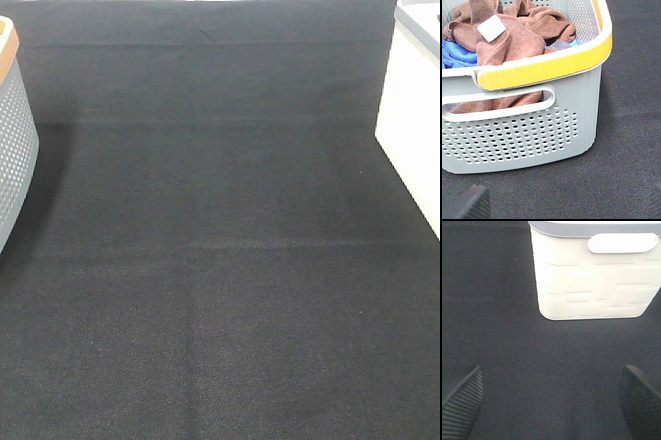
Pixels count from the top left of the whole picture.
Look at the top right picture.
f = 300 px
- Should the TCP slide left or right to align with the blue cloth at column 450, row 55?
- Left
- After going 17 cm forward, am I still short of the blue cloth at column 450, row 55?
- Yes
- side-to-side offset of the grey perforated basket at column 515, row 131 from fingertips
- Left 2.4 in
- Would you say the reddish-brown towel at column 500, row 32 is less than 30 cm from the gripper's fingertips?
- No
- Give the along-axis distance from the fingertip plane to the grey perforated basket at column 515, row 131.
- Around 9.2 in
